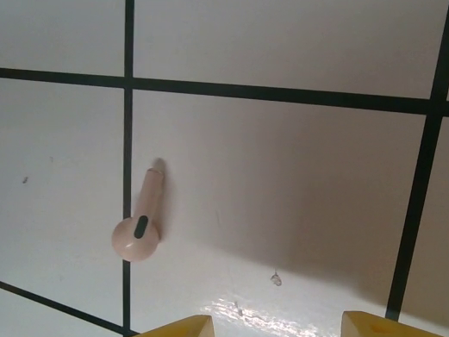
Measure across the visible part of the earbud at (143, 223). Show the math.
Actual size ≈ 2.6 cm
Endpoints: (123, 259), (161, 192)
Size in the image = sqrt((161 - 123)^2 + (259 - 192)^2) = 77 px
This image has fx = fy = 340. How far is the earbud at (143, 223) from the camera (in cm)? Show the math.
Depth = focal length * actual size / size in the image = 340 * 2.6 / 77 = 11.5 cm
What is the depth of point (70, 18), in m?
0.123
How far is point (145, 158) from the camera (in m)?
0.122
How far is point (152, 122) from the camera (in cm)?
11.8
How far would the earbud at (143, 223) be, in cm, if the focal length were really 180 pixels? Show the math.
Depth = focal length * actual size / size in the image = 180 * 2.6 / 77 = 6.1 cm
